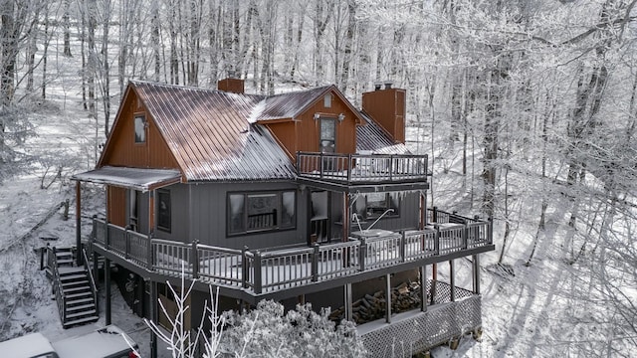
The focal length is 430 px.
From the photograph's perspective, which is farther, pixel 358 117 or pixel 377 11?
pixel 358 117

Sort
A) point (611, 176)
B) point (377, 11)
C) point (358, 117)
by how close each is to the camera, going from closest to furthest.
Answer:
point (611, 176), point (377, 11), point (358, 117)

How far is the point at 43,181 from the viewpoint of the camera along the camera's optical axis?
20875 mm

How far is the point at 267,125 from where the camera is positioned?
1573 cm

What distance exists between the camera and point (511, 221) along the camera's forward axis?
20.2 m

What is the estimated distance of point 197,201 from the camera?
1230 cm

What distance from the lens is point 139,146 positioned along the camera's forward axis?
14.8 meters

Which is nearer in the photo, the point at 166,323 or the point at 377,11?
the point at 377,11

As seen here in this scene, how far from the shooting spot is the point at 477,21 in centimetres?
807

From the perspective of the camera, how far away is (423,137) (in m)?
29.8

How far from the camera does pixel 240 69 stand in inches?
1160

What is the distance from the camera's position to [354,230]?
1540cm

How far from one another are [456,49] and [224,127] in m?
12.0

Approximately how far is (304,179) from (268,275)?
3.89 meters

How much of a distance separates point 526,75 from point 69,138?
23959 millimetres

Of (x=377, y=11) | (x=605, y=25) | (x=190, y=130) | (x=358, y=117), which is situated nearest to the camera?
(x=605, y=25)

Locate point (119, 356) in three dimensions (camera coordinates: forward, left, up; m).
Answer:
(10.88, 5.03, -4.50)

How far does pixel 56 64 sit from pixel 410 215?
90.3ft

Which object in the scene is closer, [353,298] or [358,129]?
[353,298]

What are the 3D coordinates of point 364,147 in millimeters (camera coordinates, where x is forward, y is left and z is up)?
(17641, -1901, 1288)

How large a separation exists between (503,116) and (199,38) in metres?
20.3

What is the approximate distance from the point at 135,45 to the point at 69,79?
889cm

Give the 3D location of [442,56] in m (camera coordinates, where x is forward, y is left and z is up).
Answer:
(11.37, -3.28, 3.25)
